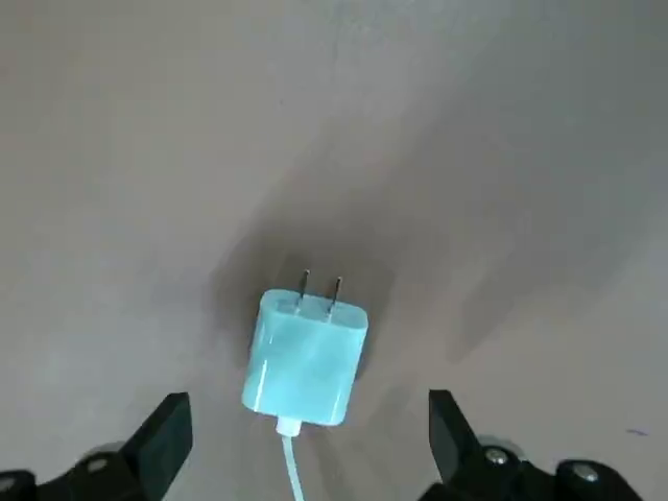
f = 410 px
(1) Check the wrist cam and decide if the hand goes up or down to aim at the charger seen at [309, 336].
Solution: up
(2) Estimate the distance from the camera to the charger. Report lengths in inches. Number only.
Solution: 5.8
